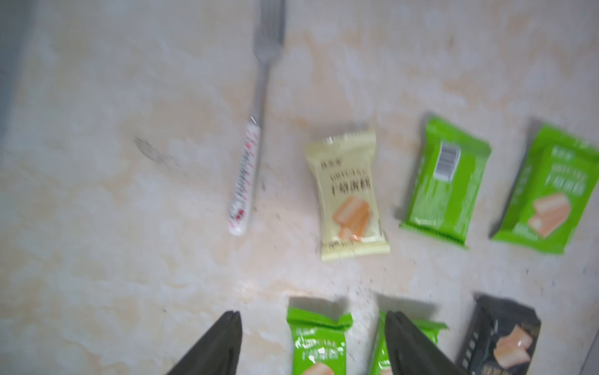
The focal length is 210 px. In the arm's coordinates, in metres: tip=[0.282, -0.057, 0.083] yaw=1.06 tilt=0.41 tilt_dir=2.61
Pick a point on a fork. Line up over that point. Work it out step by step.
Fork: at (256, 112)
Where the gripper would land: (302, 252)
Gap right in the image ≈ -0.036 m
Gap up in the image ≈ 0.105 m
Image right, in the arm's axes = (cos(yaw), sin(yaw)) = (cos(1.06), sin(1.06)) = (0.489, 0.872)
Image up, in the arm's axes = (-sin(yaw), cos(yaw)) = (-0.872, 0.489)
Move = gap right * image right + gap up * image up = -0.036 * (0.489, 0.872) + 0.105 * (-0.872, 0.489) = (-0.109, 0.020) m
New position = tip + move = (0.282, -0.057) + (-0.109, 0.020) = (0.173, -0.037) m
Distance to move = sqrt((-0.109)^2 + 0.020^2) = 0.111 m
Lined up before moving (within 0.02 m)? 0.111 >= 0.02, so no
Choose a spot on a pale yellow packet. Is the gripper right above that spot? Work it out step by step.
Pale yellow packet: at (350, 195)
Where the gripper would land: (302, 252)
Gap right in the image ≈ 0.036 m
Gap up in the image ≈ 0.044 m
Image right, in the arm's axes = (cos(yaw), sin(yaw)) = (cos(1.06), sin(1.06)) = (0.489, 0.872)
Image up, in the arm's axes = (-sin(yaw), cos(yaw)) = (-0.872, 0.489)
Move = gap right * image right + gap up * image up = 0.036 * (0.489, 0.872) + 0.044 * (-0.872, 0.489) = (-0.021, 0.053) m
New position = tip + move = (0.282, -0.057) + (-0.021, 0.053) = (0.261, -0.004) m
Distance to move = sqrt((-0.021)^2 + 0.053^2) = 0.057 m
Lined up (within 0.02 m)? 0.057 >= 0.02, so no
